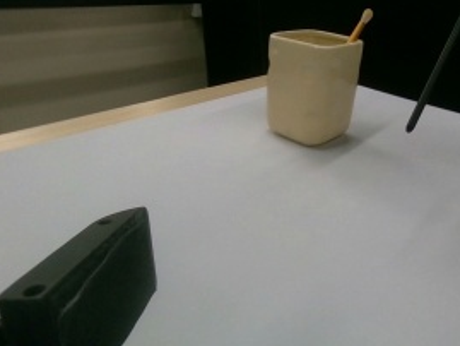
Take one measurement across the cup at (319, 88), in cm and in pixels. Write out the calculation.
True size ≈ 9.9 cm
Edges: (267, 81), (355, 94)
Apparent size = √((355 − 267)² + (94 − 81)²) = 89 px
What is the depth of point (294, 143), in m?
0.425
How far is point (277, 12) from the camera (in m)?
1.168
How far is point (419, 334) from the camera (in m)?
0.216
